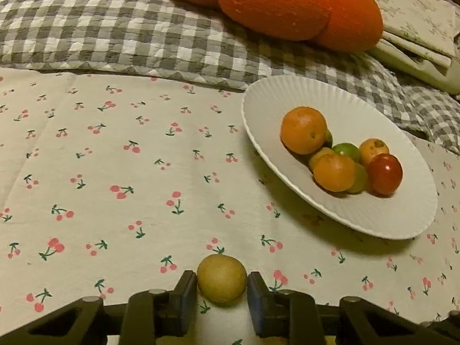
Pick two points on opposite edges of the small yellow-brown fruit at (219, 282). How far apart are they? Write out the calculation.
Real size ≈ 2.7 cm
Edge pixels: (210, 301), (232, 257)
Apparent size = √((232 − 210)² + (301 − 257)²) = 49 px
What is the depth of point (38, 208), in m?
0.19
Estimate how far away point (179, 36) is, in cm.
29.7
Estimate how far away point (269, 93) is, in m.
0.28
